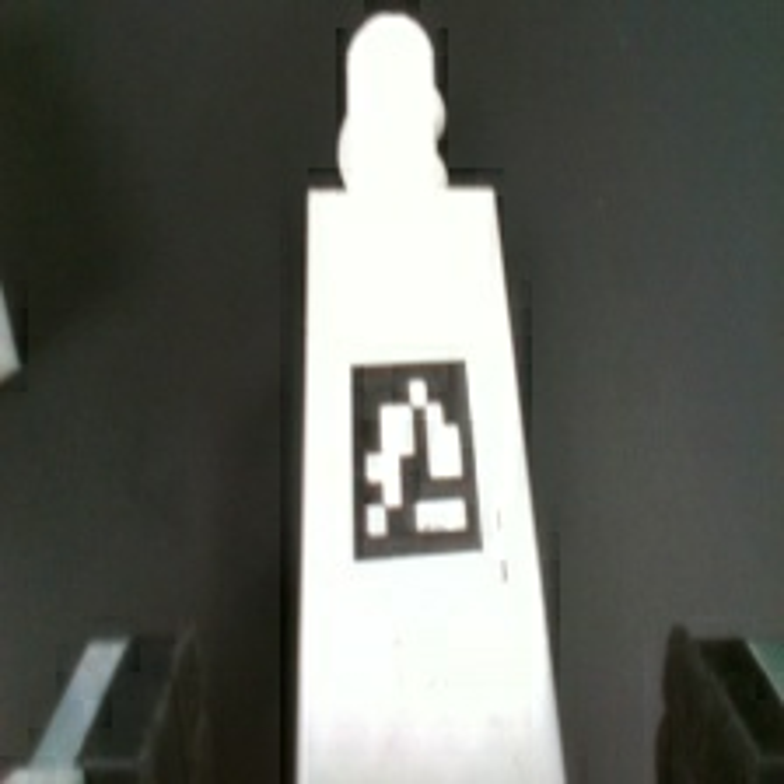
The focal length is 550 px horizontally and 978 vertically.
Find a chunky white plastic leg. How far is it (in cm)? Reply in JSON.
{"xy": [425, 649], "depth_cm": 7.7}
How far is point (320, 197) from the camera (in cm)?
10.2
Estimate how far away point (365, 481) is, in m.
0.085
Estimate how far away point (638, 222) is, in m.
0.149
